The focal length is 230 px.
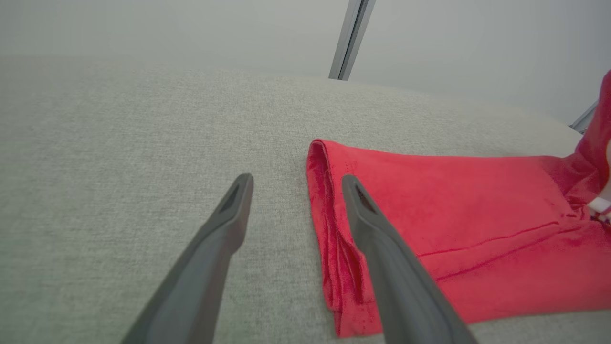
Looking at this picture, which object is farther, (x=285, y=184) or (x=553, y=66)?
(x=553, y=66)

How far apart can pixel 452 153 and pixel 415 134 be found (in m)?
0.041

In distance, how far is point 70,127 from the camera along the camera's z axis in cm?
17.7

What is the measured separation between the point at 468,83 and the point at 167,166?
34.53 inches

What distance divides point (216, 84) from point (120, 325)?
0.789 feet

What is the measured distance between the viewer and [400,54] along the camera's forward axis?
64.7cm

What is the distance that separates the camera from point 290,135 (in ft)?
0.704

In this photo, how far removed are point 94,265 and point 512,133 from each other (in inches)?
17.50

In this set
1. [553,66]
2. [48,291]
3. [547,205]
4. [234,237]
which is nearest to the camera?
[234,237]

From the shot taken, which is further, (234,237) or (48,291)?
(48,291)

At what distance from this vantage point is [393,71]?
2.232 feet

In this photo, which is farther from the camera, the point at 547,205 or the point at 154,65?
the point at 154,65

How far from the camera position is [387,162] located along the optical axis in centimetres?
19.2

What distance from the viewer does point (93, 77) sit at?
24.5cm

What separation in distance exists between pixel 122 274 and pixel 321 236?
4.09 inches

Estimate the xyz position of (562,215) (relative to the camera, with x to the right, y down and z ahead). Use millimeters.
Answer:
(214, 42, 183)

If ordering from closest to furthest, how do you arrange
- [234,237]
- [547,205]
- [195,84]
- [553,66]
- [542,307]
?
[234,237], [542,307], [547,205], [195,84], [553,66]

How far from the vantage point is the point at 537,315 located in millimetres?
140

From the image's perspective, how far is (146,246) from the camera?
0.123 metres

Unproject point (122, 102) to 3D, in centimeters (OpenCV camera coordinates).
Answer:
(-16.9, -5.7, 21.2)

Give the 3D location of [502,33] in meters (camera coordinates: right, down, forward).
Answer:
(0.561, -0.372, 0.637)

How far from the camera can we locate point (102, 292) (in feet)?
0.343

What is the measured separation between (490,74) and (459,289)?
846 millimetres
